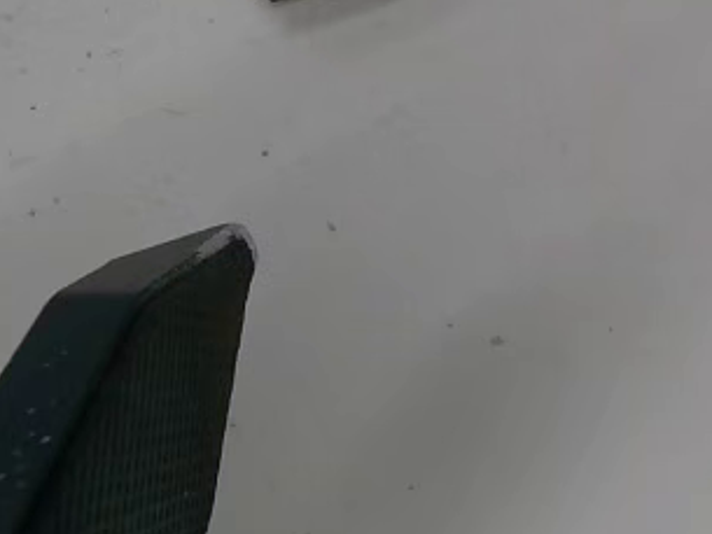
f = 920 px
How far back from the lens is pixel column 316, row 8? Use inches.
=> 8.3
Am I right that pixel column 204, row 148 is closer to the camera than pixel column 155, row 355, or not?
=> no
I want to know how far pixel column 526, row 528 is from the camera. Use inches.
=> 7.5
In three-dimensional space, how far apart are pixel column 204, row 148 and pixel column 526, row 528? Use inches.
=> 4.2
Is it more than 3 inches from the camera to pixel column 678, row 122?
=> yes
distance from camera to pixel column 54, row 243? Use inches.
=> 8.0
